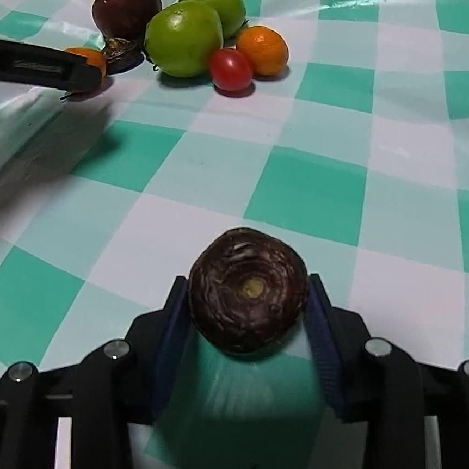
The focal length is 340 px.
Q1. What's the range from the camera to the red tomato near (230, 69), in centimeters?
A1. About 22.1 cm

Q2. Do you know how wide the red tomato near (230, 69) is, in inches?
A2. About 1.1 in

